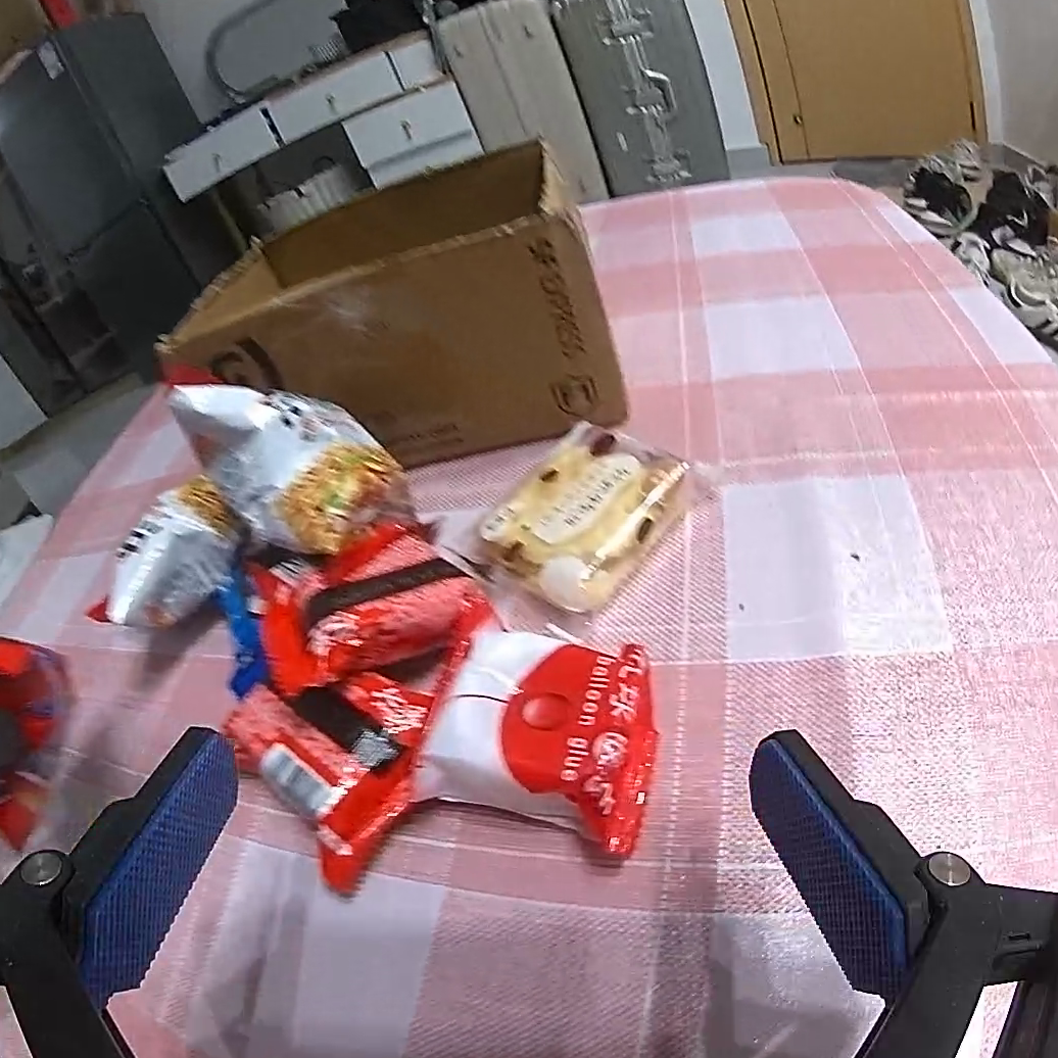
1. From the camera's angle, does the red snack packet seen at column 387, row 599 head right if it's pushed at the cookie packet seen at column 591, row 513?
Yes.
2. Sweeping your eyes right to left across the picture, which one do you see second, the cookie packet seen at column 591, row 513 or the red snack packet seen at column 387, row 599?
The red snack packet.
